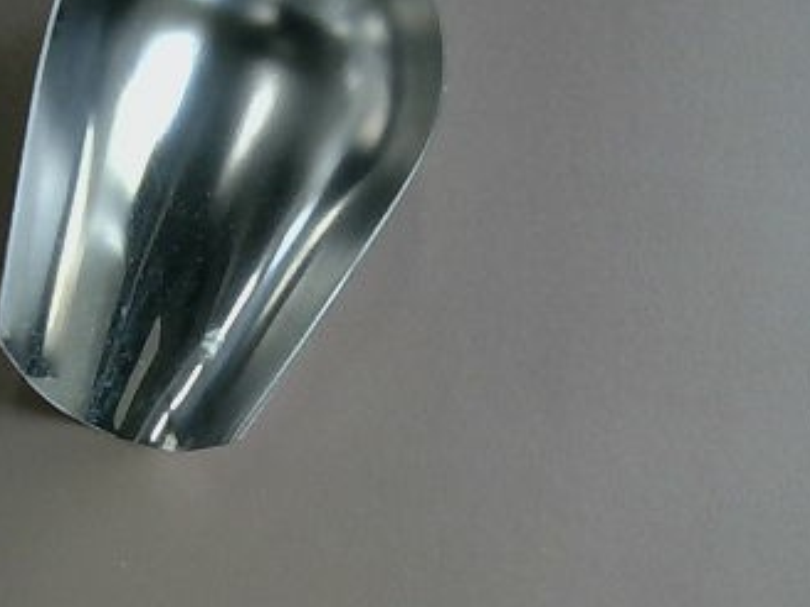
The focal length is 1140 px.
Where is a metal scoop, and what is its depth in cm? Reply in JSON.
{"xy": [223, 154], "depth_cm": 30.0}
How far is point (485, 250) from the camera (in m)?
0.323
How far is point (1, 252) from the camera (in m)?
0.318
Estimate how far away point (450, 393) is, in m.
0.323
